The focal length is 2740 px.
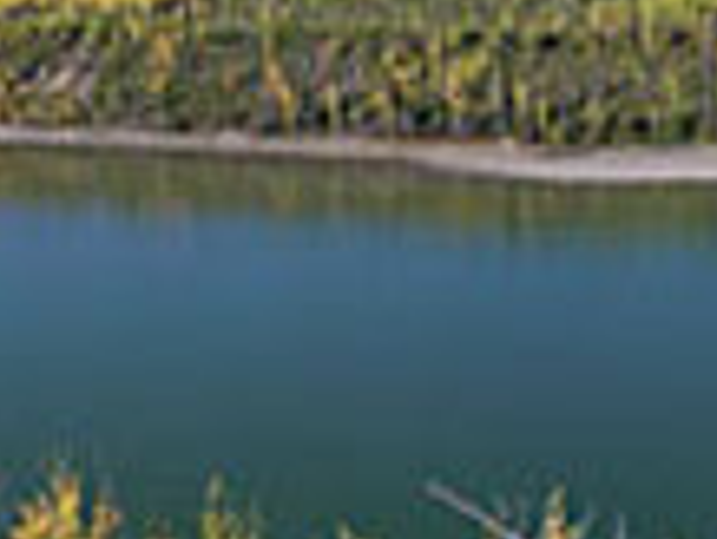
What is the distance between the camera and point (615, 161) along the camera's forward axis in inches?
2251

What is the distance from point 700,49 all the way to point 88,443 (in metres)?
33.5

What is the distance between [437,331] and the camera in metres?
38.9

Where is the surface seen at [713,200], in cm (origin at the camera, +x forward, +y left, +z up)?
(5128, -676, 130)

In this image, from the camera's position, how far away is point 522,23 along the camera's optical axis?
69991mm

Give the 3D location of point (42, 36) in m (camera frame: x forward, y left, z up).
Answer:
(75.77, 7.96, 6.25)

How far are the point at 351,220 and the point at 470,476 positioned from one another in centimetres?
2331

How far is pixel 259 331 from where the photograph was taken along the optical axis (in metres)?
39.7

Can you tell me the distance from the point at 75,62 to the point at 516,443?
44.2m

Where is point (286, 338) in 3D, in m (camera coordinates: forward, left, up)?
(38.95, 0.83, -0.94)

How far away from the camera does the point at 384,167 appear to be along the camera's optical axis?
60002 millimetres

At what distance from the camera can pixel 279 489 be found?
29.0m

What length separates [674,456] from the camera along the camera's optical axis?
96.5 ft

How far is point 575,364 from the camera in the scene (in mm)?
35413

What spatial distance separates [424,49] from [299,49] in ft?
14.6

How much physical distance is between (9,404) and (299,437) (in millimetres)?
4751

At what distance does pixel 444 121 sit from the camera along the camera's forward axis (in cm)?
6305
